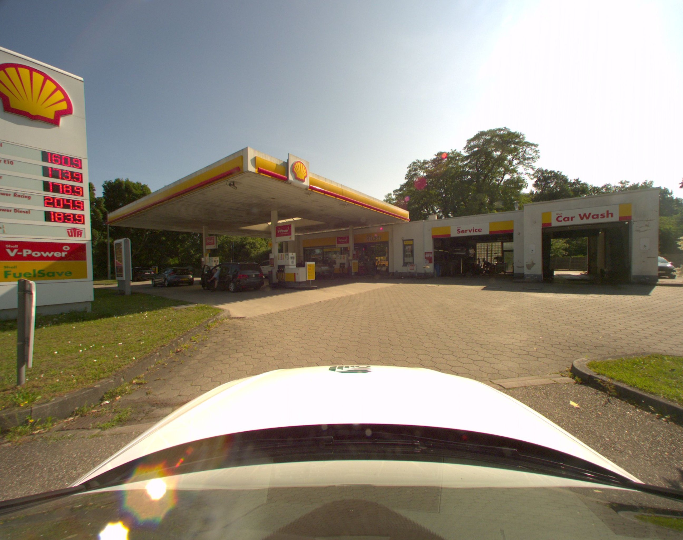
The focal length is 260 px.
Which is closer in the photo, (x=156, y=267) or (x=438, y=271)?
(x=438, y=271)

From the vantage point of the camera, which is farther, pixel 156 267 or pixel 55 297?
pixel 156 267

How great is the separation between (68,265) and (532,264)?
20.4m

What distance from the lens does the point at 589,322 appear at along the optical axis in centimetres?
592

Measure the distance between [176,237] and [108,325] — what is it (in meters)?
33.9

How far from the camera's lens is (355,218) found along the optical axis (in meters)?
19.6

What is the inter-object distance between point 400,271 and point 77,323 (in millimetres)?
18975

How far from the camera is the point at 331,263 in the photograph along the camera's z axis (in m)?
21.7

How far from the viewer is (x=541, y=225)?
14.6 metres

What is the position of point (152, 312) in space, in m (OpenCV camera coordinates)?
(-6.00, 1.34, 7.93)

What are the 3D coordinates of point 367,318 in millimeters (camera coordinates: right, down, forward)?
(595, 1358, 7056)

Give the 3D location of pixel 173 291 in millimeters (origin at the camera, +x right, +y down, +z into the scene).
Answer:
(-10008, 1320, 14804)

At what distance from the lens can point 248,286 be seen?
13665 mm

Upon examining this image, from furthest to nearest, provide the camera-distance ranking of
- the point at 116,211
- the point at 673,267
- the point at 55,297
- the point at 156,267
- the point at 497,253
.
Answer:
1. the point at 156,267
2. the point at 497,253
3. the point at 116,211
4. the point at 55,297
5. the point at 673,267

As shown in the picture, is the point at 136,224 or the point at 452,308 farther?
the point at 136,224

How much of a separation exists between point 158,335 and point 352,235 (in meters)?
18.9

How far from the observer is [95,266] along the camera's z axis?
7.94m

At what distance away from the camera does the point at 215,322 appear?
21.8 ft

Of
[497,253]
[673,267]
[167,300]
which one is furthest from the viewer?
[497,253]

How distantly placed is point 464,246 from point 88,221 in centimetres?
2228

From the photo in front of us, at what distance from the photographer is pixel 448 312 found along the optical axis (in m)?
7.42

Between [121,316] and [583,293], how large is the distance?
15.7 m

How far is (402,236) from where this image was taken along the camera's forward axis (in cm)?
2142
